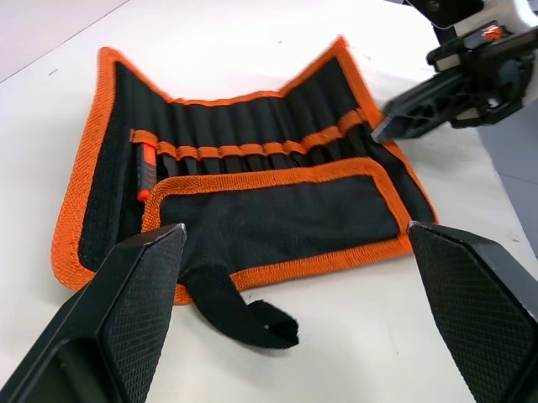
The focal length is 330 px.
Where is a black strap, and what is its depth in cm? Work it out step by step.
Pixel: (256, 323)
Edges: (186, 272), (288, 348)
Apparent size = sqrt((288 - 186)^2 + (348 - 272)^2) = 127 px
Physical size: about 5.8 cm
Depth = focal length * physical size / apparent size = 330 * 5.8 / 127 = 15.1 cm
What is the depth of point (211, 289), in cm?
15.4
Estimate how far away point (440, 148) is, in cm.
26.4
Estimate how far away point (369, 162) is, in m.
0.208
